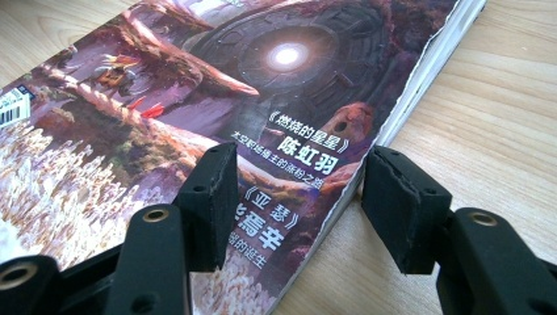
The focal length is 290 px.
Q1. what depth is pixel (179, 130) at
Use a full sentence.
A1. In camera coordinates, pixel (179, 130) has a depth of 4.6 inches.

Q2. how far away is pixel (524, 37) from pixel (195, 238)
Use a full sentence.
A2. The segment joining pixel (195, 238) and pixel (524, 37) has a length of 7.3 inches.

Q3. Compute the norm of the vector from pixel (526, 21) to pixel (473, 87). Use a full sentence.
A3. The straight-line distance between pixel (526, 21) and pixel (473, 87) is 2.4 inches.

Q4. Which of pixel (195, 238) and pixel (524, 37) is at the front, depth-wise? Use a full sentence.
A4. Of pixel (195, 238) and pixel (524, 37), nearest the camera position is pixel (195, 238).

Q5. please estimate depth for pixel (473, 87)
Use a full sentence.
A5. The z-distance from the camera to pixel (473, 87) is 5.2 inches.

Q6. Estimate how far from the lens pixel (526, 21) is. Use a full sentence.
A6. In this image, the depth of pixel (526, 21) is roughly 6.0 inches.

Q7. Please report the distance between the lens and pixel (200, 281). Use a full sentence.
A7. Pixel (200, 281) has a depth from the camera of 3.2 inches.

